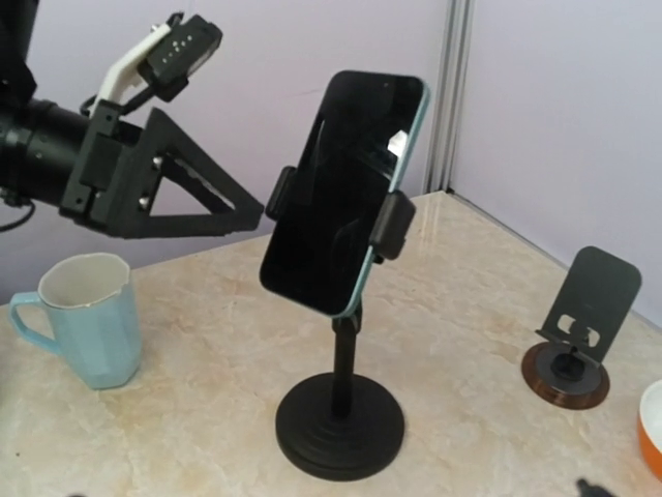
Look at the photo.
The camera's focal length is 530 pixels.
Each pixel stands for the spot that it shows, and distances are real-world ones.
measured distance the spot at <273, 391> to the spot at <253, 425>: 4.3 centimeters
measured distance the spot at <543, 155> to the spot at <49, 334>: 67.5 centimeters
distance from camera to the spot at <273, 391>: 48.6 centimeters
farther item, the spot at <543, 155> vs the spot at <49, 334>: the spot at <543, 155>
measured distance the spot at <506, 224> to the spot at <148, 280>: 53.7 centimeters
lens-to-spot at <506, 224> distance: 80.5 centimeters
